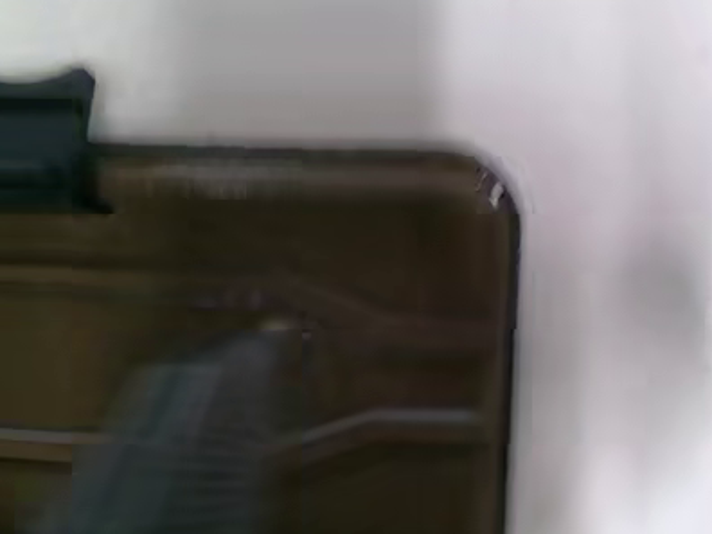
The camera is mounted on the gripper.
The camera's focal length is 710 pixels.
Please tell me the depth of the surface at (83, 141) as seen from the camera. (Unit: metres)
0.141 m

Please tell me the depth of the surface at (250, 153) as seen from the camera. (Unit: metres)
0.137 m

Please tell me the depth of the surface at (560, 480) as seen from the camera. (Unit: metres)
0.119 m

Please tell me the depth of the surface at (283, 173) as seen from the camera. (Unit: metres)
0.133 m

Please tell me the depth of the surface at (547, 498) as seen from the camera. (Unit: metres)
0.119 m

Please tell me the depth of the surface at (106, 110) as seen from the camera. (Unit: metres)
0.145 m

